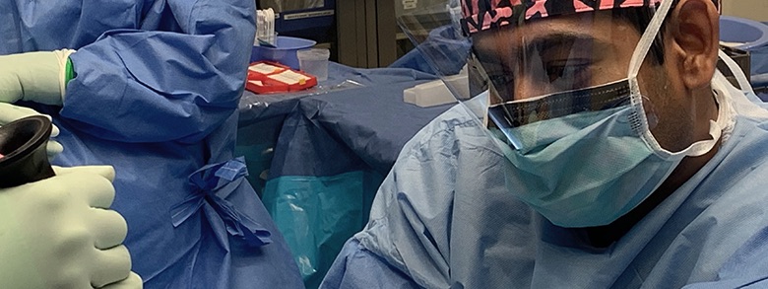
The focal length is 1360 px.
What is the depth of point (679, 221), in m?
1.81
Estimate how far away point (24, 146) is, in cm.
165.2
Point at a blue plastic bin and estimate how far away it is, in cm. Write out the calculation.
Position in the image: (283, 51)
Edges: (251, 56), (314, 44)
Apparent size = sqrt((314 - 251)^2 + (56 - 44)^2) = 64 px
Physical size: about 15.0 cm
Depth = focal length * physical size / apparent size = 1360 * 15.0 / 64 = 318.8 cm
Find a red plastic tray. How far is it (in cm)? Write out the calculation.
Position in the image: (277, 78)
Edges: (248, 76), (316, 81)
Apparent size = sqrt((316 - 248)^2 + (81 - 76)^2) = 68 px
Physical size: about 15.0 cm
Depth = focal length * physical size / apparent size = 1360 * 15.0 / 68 = 300.0 cm
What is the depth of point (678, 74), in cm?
178.5
